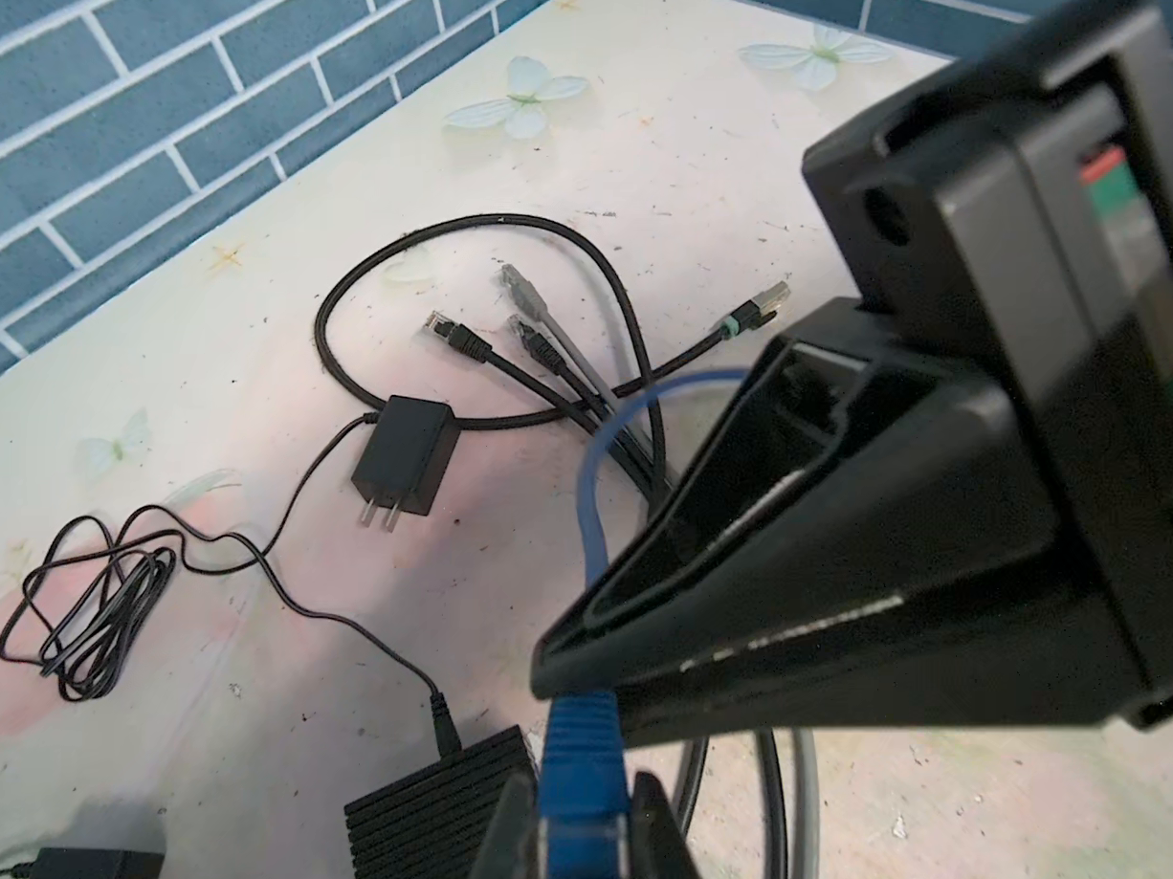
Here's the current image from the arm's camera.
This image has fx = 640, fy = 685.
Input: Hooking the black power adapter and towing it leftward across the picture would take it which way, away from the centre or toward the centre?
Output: away from the centre
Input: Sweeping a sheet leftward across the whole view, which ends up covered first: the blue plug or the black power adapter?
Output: the blue plug
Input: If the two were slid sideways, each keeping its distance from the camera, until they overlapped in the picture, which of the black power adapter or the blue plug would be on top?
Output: the blue plug
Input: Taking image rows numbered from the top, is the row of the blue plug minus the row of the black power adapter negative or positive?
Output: positive
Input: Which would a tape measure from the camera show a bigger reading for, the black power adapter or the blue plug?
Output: the black power adapter
